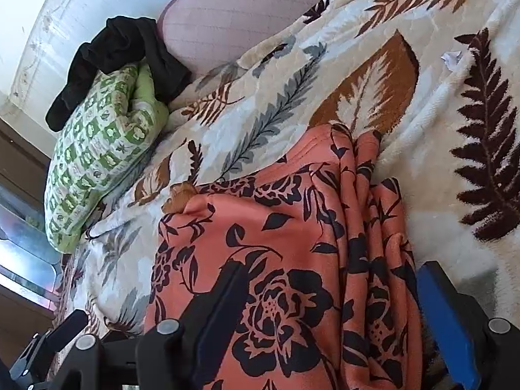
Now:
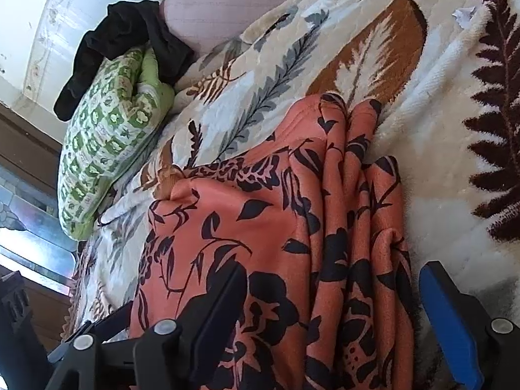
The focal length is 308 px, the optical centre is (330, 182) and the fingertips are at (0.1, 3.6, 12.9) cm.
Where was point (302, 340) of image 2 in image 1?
[338, 320]
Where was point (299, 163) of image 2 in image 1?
[321, 182]
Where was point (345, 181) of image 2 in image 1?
[359, 197]
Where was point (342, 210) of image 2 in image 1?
[360, 219]
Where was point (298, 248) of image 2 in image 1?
[328, 249]
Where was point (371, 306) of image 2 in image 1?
[388, 292]
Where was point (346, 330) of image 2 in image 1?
[371, 311]
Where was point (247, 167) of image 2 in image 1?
[265, 185]
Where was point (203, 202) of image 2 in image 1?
[221, 215]
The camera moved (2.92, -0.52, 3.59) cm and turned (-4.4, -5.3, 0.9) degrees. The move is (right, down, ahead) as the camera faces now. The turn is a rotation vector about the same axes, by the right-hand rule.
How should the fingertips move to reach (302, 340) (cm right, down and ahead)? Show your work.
Same point in image 1: (338, 320)
Lens distortion: large, but it has little effect on this depth
With the camera's turn undone = (338, 320) rotated by (4.4, 5.3, -0.9) degrees = (368, 293)
Parallax in x = 368 − 302 = 66 px
Pixels from centre = 368 − 330 = 38 px
Depth = (focal length × move right − pixels from centre × move ahead) / parallax = (308 × 2.92 − 38 × 3.59) / 66 = (899.36 − 136.42) / 66 = 762.94 / 66 = 11.6 cm
Right of the camera ≈ -1.2 cm
Down from the camera ≈ 6.6 cm
From the fingertips = (right, down, depth) − fingertips = (-1.2, 6.6, 11.6) − (0.1, 3.6, 12.9) = (-1.3, 3.0, -1.3) cm
Would the fingertips close on that exact spot? no
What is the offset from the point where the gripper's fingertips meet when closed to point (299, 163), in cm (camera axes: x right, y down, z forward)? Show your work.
Same point in image 1: (321, 182)
Lens distortion: small
With the camera's turn undone = (321, 182) rotated by (4.4, 5.3, -0.9) degrees = (349, 158)
Parallax in x = 349 − 299 = 50 px
Pixels from centre = 349 − 330 = 19 px
Depth = (focal length × move right − pixels from centre × move ahead) / parallax = (308 × 2.92 − 19 × 3.59) / 50 = (899.36 − 68.21) / 50 = 831.15 / 50 = 16.6 cm
Right of the camera = (x − centre x) × depth / focal length = (299 − 330) × 16.6 / 308 = -1.7 cm
Down from the camera = (y − centre y) × depth / focal length = (163 − 182) × 16.6 / 308 = -1.0 cm
From the fingertips = (right, down, depth) − fingertips = (-1.7, -1.0, 16.6) − (0.1, 3.6, 12.9) = (-1.8, -4.6, 3.7) cm
Would the fingertips close on that exact spot? no
